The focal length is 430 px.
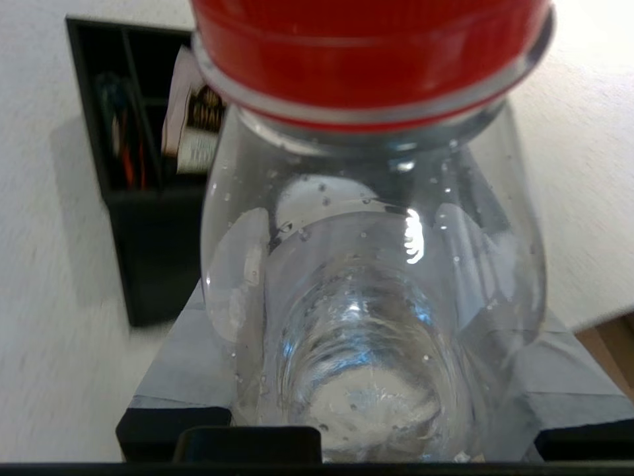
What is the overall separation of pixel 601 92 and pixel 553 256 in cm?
26.7

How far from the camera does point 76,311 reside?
32.7cm

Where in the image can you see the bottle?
[371,283]

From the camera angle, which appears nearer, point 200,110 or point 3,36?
point 200,110

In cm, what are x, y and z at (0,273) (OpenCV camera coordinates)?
(-24.6, 2.7, 32.8)

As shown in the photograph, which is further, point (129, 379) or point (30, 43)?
point (30, 43)

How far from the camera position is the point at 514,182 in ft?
1.546

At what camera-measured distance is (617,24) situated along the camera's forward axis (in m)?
0.620

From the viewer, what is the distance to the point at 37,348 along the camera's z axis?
12.21 inches

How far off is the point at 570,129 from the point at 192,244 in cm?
46.9

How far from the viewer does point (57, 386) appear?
0.302 metres

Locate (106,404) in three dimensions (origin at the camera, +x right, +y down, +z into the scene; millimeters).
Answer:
(-151, 119, 303)

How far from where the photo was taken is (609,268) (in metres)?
0.451

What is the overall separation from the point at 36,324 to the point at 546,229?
48.4cm

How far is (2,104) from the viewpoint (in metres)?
0.392

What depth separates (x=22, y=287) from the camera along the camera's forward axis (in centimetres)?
32.6

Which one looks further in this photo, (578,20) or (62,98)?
(578,20)

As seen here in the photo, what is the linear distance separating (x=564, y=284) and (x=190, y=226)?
1.217 ft
